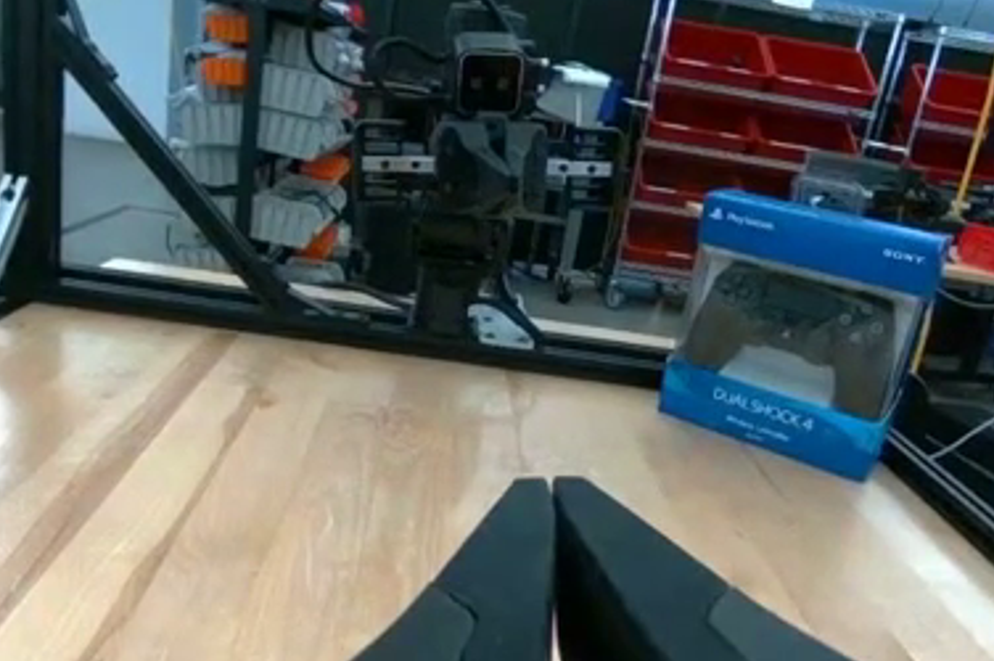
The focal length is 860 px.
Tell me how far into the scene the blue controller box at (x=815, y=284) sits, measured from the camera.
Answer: About 617 mm.
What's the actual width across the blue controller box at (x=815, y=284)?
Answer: About 162 mm.
